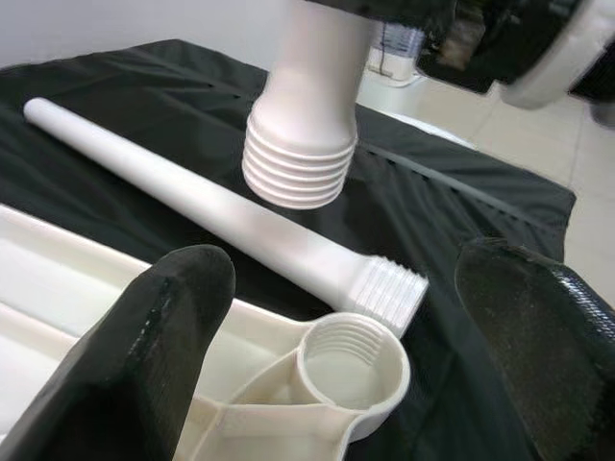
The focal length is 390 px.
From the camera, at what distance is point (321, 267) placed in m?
0.22

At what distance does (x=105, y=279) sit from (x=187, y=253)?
0.495 feet

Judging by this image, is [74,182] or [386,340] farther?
[74,182]

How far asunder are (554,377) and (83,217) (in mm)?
275

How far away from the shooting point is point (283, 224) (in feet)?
0.77

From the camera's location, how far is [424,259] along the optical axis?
0.954ft

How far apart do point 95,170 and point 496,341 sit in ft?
0.98

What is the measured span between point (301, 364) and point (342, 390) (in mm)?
28

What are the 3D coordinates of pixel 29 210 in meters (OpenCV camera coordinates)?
(-0.185, -0.012, 0.258)

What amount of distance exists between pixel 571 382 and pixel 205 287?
0.07m

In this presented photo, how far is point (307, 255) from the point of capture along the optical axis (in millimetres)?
222

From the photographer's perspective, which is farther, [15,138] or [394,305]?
[15,138]

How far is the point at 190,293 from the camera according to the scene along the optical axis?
7.6 centimetres

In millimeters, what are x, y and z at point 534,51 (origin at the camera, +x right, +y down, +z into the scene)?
(62, -49, 107)

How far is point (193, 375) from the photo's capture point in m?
0.08

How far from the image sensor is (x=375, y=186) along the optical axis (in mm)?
363

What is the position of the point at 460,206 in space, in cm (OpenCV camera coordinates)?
(13.8, -2.0, 35.7)

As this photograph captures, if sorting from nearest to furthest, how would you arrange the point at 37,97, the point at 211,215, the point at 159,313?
1. the point at 159,313
2. the point at 211,215
3. the point at 37,97

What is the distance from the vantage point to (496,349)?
0.09m

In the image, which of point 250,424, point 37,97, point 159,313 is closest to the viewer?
point 159,313

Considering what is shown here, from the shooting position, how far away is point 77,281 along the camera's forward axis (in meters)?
0.21

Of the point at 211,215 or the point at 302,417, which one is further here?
the point at 211,215

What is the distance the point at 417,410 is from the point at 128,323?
17.9 centimetres
